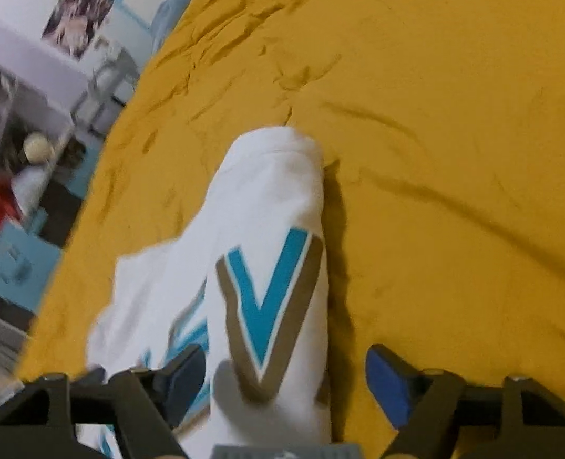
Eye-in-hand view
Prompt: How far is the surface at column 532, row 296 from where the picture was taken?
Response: Roughly 10.4cm from the viewpoint.

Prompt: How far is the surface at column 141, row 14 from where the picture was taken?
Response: Roughly 159.9cm from the viewpoint.

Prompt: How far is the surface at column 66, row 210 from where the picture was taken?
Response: Roughly 220.2cm from the viewpoint.

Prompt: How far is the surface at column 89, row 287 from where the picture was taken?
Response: Roughly 56.7cm from the viewpoint.

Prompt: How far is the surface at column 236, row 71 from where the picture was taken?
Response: Roughly 59.1cm from the viewpoint.

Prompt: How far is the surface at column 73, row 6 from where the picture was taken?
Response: Roughly 157.4cm from the viewpoint.

